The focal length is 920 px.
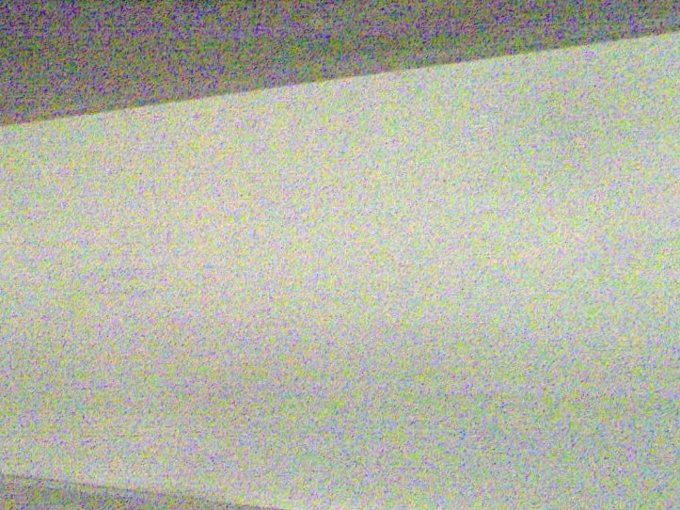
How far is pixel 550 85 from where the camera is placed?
6229 millimetres

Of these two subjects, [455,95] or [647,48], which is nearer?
[647,48]

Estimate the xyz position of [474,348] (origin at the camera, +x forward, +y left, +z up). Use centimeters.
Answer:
(649, -88, -62)

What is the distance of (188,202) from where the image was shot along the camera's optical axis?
732cm

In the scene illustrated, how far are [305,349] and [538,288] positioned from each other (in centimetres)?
169

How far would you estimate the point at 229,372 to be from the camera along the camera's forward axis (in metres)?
7.14

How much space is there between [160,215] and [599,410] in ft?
11.6

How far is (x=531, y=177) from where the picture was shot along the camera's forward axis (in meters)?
6.37

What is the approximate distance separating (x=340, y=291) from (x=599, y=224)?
177 cm

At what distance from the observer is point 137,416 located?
7316mm

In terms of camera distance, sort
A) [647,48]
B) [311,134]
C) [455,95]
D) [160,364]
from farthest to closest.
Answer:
[160,364], [311,134], [455,95], [647,48]

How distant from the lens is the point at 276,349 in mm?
7014

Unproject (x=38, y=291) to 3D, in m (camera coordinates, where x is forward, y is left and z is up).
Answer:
(7.92, 2.68, -0.30)

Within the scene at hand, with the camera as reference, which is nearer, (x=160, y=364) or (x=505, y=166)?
(x=505, y=166)

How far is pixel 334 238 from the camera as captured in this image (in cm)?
690

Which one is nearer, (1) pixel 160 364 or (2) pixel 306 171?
(2) pixel 306 171

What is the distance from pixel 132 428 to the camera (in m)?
7.32

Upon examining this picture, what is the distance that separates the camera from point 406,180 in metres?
6.64

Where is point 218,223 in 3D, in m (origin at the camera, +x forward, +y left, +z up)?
(7.23, 0.96, 0.24)

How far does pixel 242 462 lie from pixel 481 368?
188cm

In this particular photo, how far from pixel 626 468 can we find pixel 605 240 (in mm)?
1356

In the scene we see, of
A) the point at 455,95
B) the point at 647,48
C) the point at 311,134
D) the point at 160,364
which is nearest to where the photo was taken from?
the point at 647,48

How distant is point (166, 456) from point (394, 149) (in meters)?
2.87
